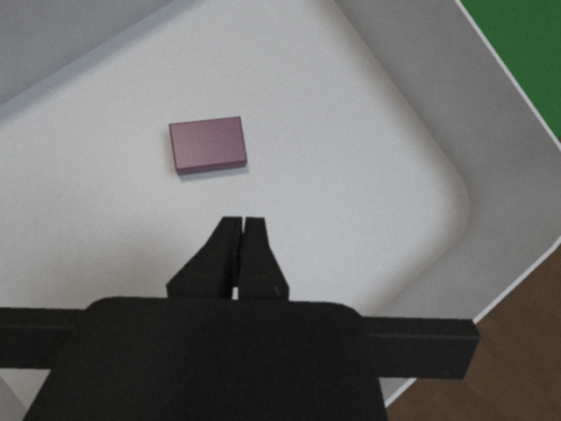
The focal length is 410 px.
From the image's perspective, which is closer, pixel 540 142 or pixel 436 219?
pixel 540 142

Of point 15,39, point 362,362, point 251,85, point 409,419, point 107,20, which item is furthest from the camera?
point 409,419

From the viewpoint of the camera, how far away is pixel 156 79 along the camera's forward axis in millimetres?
258

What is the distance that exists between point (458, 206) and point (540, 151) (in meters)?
0.08

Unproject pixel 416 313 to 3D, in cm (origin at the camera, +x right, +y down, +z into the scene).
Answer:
(7.7, 5.8, 23.3)

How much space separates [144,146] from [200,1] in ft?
0.33

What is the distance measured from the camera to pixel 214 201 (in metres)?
0.26

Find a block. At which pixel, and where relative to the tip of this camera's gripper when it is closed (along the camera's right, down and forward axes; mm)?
(208, 146), offset (-30, -45, 106)

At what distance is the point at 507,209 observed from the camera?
251 millimetres

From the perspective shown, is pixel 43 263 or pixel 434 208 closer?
pixel 43 263

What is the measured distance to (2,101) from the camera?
238 mm

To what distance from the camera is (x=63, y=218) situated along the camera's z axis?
0.24 meters

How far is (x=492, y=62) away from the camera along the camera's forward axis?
0.684 ft

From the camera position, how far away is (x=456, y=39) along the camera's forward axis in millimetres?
218

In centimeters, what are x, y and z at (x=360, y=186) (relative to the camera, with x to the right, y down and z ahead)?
(5.4, -1.6, 27.6)

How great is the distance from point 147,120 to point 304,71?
107 mm

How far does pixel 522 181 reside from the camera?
0.24m

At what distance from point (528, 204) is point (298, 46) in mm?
173

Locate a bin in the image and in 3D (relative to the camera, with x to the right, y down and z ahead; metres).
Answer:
(335, 142), at (0.037, -0.045, 0.275)
